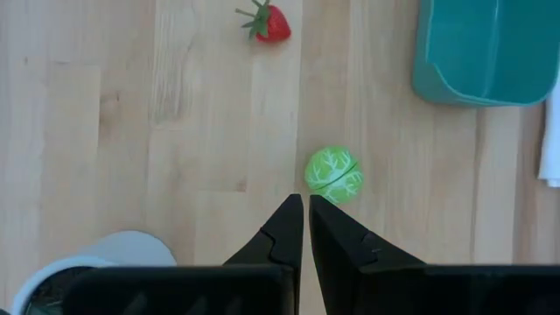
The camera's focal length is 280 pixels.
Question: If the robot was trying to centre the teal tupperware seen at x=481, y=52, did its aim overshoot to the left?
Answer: yes

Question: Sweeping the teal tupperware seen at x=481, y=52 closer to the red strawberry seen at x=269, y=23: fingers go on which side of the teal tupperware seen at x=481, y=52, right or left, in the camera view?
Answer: right

